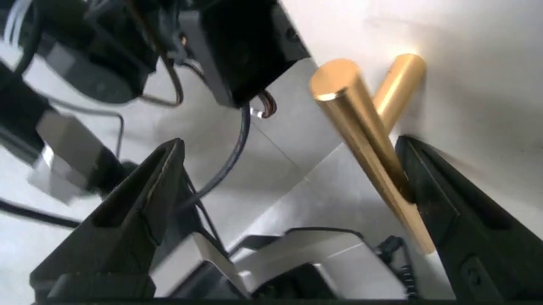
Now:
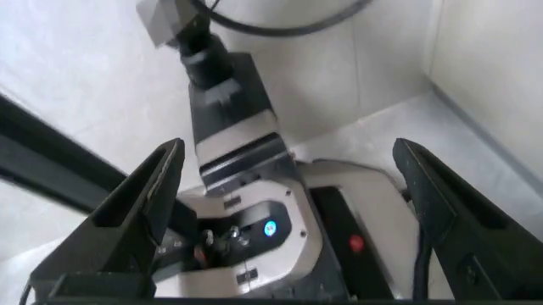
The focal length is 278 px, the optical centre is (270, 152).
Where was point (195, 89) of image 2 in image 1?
hidden
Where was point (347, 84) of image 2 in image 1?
[274, 154]
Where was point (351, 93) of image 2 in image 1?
[283, 159]
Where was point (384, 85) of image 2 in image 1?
[314, 141]
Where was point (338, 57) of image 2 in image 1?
[250, 137]
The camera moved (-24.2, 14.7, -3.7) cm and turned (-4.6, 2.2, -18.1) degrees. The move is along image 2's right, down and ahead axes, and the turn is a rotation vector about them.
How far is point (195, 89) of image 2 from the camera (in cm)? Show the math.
Same point in image 1: hidden, so can't triangulate
Estimated depth ≈ 59.5 cm
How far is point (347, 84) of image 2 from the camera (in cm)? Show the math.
Same point in image 1: (274, 154)
Lens distortion: small
With the camera's turn undone = (274, 154) rotated by (4.6, -2.2, 18.1) degrees = (266, 131)
Parallax in x = 266 − 347 = -81 px
Pixels from centre = 266 − 270 = -4 px
Depth = (focal length × move right − pixels from centre × move ahead) ÷ parallax = (278 × (-24.2) − (-4) × (-3.7)) ÷ (-81) = (-6727.6 − 14.8) ÷ (-81) = -6742.4 ÷ (-81) = 83.2 cm
